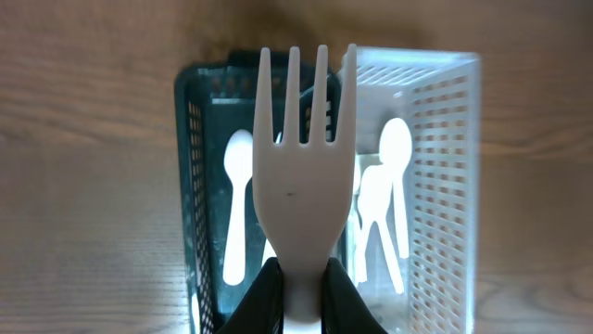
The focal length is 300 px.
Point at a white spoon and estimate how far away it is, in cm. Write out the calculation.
Pixel: (239, 145)
Opposite edges: (237, 284), (238, 130)
Size in the image = √((238 − 237)² + (284 − 130)²) = 154 px
Real size ≈ 15.9 cm
Distance = focal length × real size ÷ size in the image = 300 × 15.9 ÷ 154 = 31.0 cm
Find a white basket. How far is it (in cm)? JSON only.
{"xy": [419, 84], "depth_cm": 32.7}
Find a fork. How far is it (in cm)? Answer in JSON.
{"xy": [289, 185], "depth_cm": 8.2}
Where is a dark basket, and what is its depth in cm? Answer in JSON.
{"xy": [215, 86], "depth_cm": 25.6}
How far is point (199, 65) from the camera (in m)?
0.21
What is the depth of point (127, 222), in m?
0.29
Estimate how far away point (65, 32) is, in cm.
26.6
